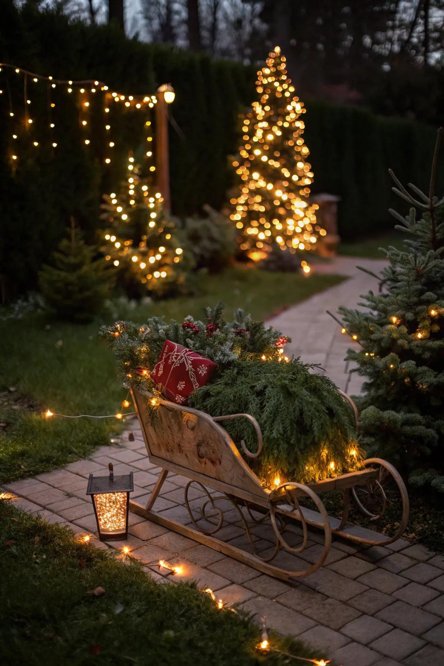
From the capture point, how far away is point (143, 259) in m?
9.47

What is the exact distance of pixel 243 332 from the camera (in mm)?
4250

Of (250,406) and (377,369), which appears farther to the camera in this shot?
(377,369)

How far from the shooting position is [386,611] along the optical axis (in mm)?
3277

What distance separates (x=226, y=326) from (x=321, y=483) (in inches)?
45.3

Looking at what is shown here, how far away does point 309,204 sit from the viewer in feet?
49.8

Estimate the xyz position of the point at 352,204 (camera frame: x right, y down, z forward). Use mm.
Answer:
(3083, -3042, 17125)

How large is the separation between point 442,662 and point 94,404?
12.1 feet

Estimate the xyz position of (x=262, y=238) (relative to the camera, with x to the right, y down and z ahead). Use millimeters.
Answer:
(684, -1607, 12375)

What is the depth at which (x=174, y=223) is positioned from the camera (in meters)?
10.3

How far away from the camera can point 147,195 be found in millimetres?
9578

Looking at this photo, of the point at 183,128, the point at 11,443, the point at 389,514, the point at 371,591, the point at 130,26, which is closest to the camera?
the point at 371,591

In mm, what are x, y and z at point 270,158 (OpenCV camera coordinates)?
(832, -2969, 12383)

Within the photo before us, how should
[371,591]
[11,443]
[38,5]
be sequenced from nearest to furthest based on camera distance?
[371,591], [11,443], [38,5]

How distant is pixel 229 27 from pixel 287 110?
56.4 ft

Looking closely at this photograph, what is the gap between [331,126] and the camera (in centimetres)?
1611

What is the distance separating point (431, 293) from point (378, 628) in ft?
6.53

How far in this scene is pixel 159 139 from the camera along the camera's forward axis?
10344 mm

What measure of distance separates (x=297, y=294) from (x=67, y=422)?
5.78 metres

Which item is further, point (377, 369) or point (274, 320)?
point (274, 320)

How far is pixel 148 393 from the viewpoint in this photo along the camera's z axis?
156 inches

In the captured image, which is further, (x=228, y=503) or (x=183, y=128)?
(x=183, y=128)

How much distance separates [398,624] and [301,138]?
1322cm
